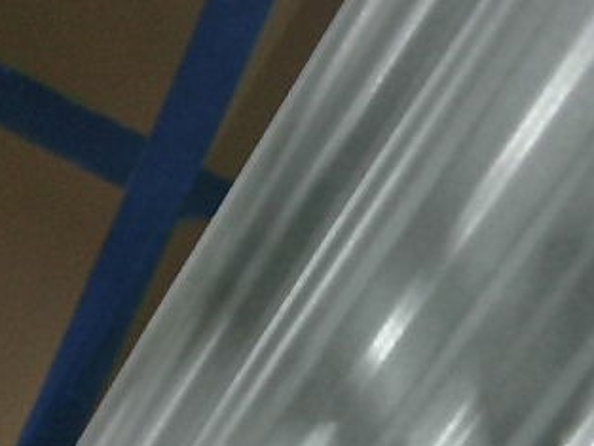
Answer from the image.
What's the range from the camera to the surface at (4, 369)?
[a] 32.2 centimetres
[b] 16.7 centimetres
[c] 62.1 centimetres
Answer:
b
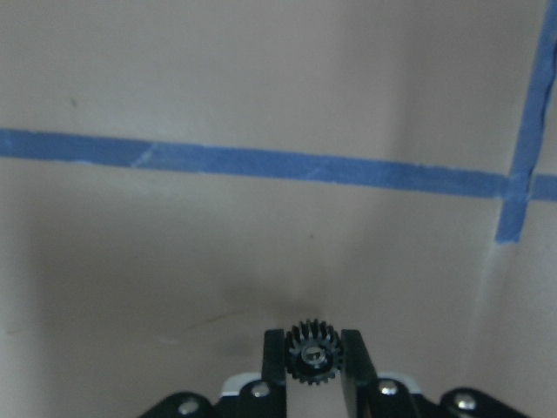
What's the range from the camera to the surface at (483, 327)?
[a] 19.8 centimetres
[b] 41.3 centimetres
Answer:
a
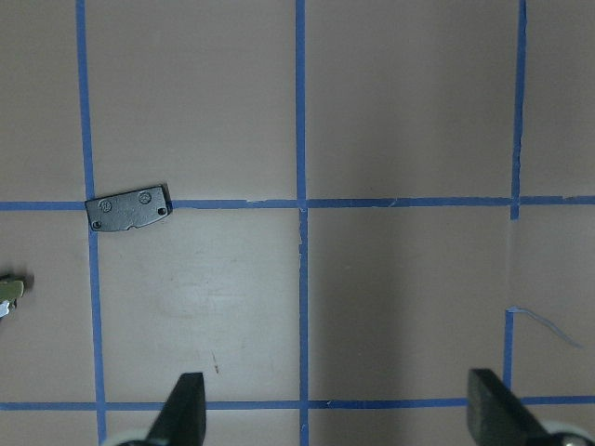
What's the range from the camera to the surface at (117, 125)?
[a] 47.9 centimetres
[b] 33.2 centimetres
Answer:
a
